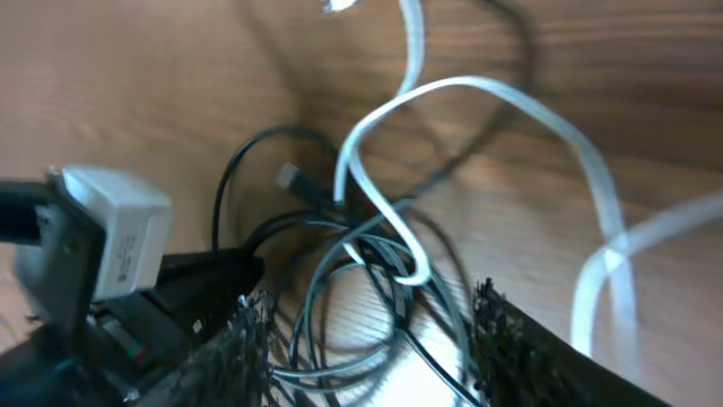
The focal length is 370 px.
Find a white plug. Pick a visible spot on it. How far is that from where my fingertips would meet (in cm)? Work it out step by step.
Where the fingertips would meet: pixel (357, 336), depth ≈ 9.5 cm
White plug: pixel (127, 205), depth ≈ 12.7 cm
Ahead = object depth − fingertip depth = 12.7 − 9.5 = 3.2 cm
Right of the fingertips ≈ -8.1 cm
Down from the fingertips ≈ -3.4 cm
Total distance = √(ahead² + right² + down²) = √(3.2² + (-8.1)² + (-3.4)²) = 9.3 cm
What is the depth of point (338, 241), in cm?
22.1
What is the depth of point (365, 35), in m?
0.225
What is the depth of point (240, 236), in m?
0.262
